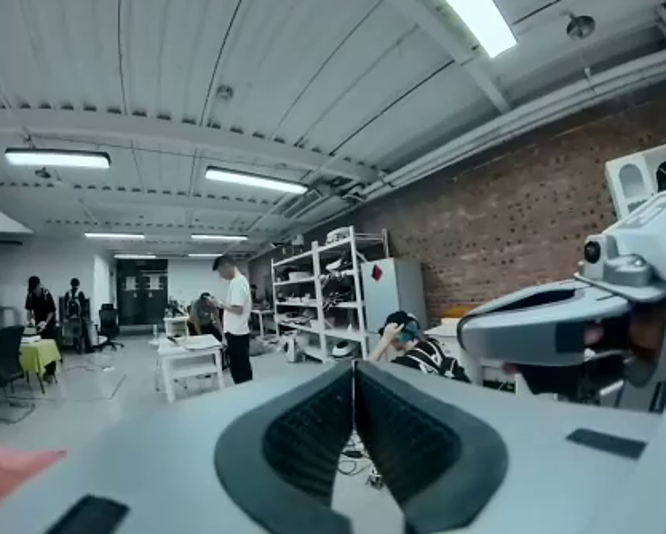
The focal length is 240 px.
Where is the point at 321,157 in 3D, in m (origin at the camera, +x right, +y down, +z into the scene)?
(-0.153, -1.353, 2.803)

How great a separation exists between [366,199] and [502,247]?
1973 mm

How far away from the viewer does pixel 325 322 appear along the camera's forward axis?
3812mm

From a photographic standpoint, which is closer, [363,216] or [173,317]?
[363,216]

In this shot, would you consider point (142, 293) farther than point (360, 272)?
Yes

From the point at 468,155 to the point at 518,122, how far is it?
696 millimetres

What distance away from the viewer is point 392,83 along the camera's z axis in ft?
5.532

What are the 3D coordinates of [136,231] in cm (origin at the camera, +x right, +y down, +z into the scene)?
(-448.0, -72.4, 467.9)

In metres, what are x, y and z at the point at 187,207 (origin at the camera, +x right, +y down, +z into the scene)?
(-2.434, -0.955, 3.652)

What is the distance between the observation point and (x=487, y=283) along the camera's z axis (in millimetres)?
2252

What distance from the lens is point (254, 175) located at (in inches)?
100.06

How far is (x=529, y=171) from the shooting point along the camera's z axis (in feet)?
5.858

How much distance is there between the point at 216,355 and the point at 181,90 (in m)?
2.417

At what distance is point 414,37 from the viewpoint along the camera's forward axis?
3.953 ft

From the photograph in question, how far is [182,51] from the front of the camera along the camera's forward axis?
1.180m

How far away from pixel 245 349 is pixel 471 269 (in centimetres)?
262.0

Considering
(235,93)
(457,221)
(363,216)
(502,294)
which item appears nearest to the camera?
(235,93)

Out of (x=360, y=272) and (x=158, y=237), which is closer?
(x=360, y=272)

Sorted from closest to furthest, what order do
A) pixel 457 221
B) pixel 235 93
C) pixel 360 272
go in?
pixel 235 93, pixel 457 221, pixel 360 272

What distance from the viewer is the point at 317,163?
2.760 metres

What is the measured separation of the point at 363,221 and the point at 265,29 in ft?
9.754

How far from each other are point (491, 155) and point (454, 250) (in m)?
1.133

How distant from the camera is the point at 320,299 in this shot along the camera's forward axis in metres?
3.735
